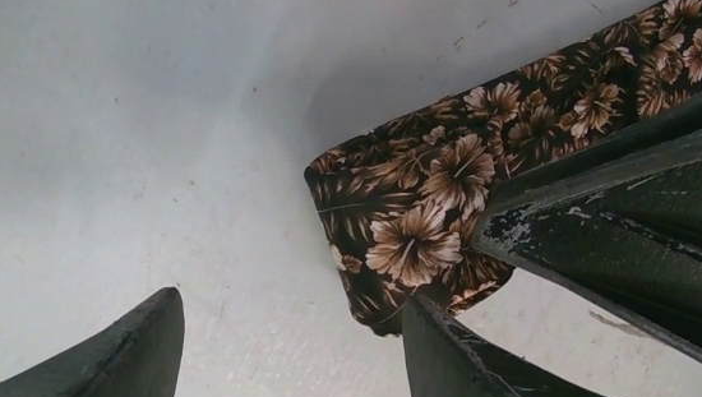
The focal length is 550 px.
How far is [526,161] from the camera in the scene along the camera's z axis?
22.7 cm

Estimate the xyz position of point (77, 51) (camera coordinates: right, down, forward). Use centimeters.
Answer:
(-8.1, -4.4, 15.8)

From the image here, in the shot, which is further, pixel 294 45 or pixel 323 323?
pixel 323 323

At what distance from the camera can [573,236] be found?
0.15 metres

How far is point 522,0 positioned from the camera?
0.721 ft

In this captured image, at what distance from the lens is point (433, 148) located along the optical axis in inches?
6.85

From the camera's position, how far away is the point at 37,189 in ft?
0.53

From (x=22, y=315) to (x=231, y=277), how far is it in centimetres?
7.0

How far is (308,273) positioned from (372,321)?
0.135ft

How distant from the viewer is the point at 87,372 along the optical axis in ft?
0.28

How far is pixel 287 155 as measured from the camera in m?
0.19

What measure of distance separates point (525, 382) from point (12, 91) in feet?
0.51

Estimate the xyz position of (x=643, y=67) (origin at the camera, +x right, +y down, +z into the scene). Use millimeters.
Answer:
(114, -51, 232)

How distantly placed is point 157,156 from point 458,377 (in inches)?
4.77

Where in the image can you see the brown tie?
(416, 209)

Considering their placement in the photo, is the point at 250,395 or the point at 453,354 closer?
the point at 453,354

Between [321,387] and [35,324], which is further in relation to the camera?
[321,387]

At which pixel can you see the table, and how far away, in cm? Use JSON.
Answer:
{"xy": [8, 127], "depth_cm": 15.4}

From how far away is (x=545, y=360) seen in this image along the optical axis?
10.75 inches
